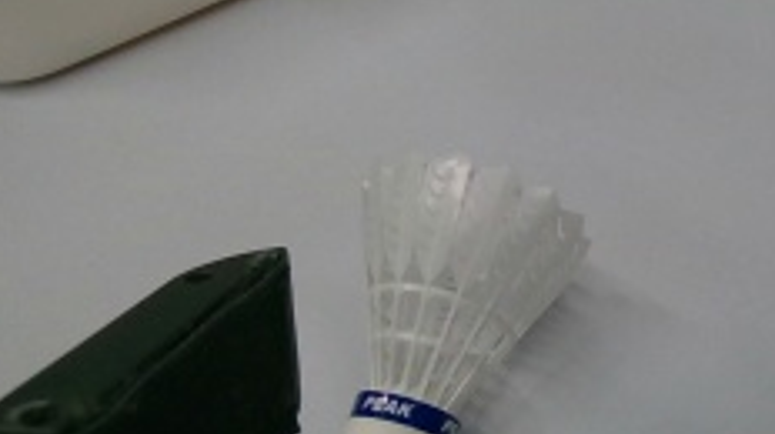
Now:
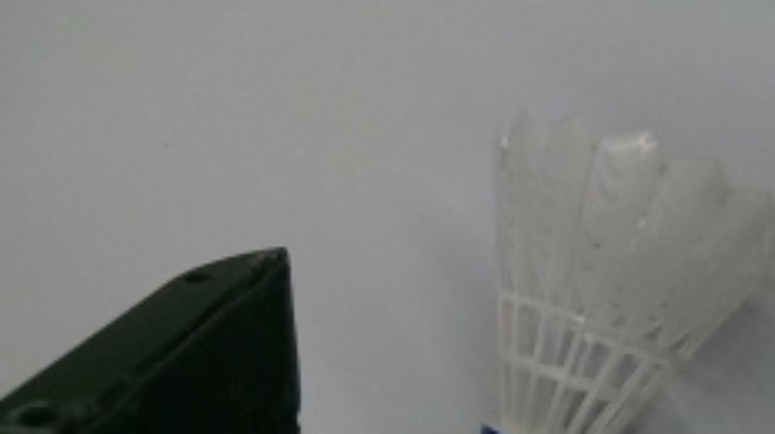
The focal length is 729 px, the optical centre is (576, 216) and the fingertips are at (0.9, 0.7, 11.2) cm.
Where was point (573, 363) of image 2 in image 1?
[421, 325]
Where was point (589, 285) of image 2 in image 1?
[427, 261]
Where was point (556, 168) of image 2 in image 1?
[400, 186]
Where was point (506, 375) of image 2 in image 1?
[372, 350]
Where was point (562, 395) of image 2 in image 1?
[415, 351]
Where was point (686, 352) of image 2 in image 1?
[520, 329]
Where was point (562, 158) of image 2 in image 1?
[404, 179]
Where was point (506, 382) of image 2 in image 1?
[373, 355]
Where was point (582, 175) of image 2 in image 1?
[418, 184]
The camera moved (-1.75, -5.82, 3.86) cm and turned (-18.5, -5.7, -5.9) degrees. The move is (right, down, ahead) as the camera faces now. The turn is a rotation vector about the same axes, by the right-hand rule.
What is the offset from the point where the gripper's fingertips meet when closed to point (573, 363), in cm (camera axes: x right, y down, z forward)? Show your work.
Same point in image 1: (421, 325)
Lens distortion: small
Without the rotation = (421, 325) rotated by (18.5, 5.7, 5.9) degrees = (497, 75)
Disparity in y = 75 - 363 = -288 px
Pixels from centre = 75 - 216 = -141 px
Depth = (focal length * move down - pixels from centre * move ahead) / disparity = (729 * (-5.82) - (-141) * 3.86) / (-288) = (-4242.78 - (-544.26)) / (-288) = -3698.52 / (-288) = 12.8 cm
Right of the camera = (x - centre x) * depth / focal length = (573 - 576) * 12.8 / 729 = -0.1 cm
Down from the camera = (y - centre y) * depth / focal length = (363 - 216) * 12.8 / 729 = 2.6 cm
From the fingertips = (right, down, depth) - fingertips = (-0.1, 2.6, 12.8) - (0.9, 0.7, 11.2) = (-1.0, 1.9, 1.6) cm
Is that point where the fingertips would close? no
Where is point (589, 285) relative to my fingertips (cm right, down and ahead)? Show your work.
Same point in image 1: (427, 261)
Lens distortion: small
Without the rotation = (427, 261) rotated by (18.5, 5.7, 5.9) degrees = (506, 10)
Disparity in y = 10 - 285 = -275 px
Pixels from centre = 10 - 216 = -206 px
Depth = (focal length * move down - pixels from centre * move ahead) / disparity = (729 * (-5.82) - (-206) * 3.86) / (-275) = (-4242.78 - (-795.16)) / (-275) = -3447.62 / (-275) = 12.5 cm
Right of the camera = (x - centre x) * depth / focal length = (589 - 576) * 12.5 / 729 = 0.2 cm
Down from the camera = (y - centre y) * depth / focal length = (285 - 216) * 12.5 / 729 = 1.2 cm
From the fingertips = (right, down, depth) - fingertips = (0.2, 1.2, 12.5) - (0.9, 0.7, 11.2) = (-0.7, 0.5, 1.3) cm
Is that point where the fingertips would close? maybe
